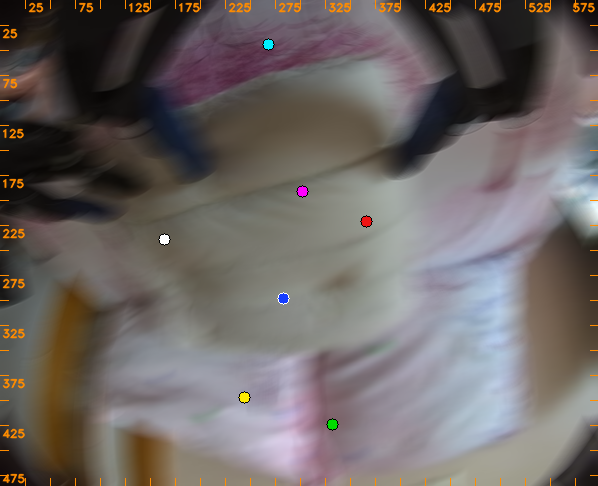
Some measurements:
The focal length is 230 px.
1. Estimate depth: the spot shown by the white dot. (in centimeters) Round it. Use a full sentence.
The camera is separated from the spot shown by the white dot by 14 centimeters.
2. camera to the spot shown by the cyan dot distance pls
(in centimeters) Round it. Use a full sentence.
The camera sees the spot shown by the cyan dot at a depth of 12 centimeters.
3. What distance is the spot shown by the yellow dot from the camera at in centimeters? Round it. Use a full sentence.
The distance between the lens and the spot shown by the yellow dot is 29 centimeters.
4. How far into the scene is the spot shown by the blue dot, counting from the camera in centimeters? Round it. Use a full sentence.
In camera coordinates, the spot shown by the blue dot has a depth of 16 centimeters.
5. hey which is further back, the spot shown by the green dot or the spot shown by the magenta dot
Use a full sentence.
Between the spot shown by the magenta dot and the spot shown by the green dot, the one that lies farther from the camera is the spot shown by the green dot.
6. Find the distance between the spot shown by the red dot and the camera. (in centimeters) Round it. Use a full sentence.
The spot shown by the red dot appears at a camera distance of 13 centimeters.
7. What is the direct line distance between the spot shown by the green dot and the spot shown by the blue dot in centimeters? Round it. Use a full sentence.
The 3D distance between the spot shown by the green dot and the spot shown by the blue dot comes to 28 centimeters.
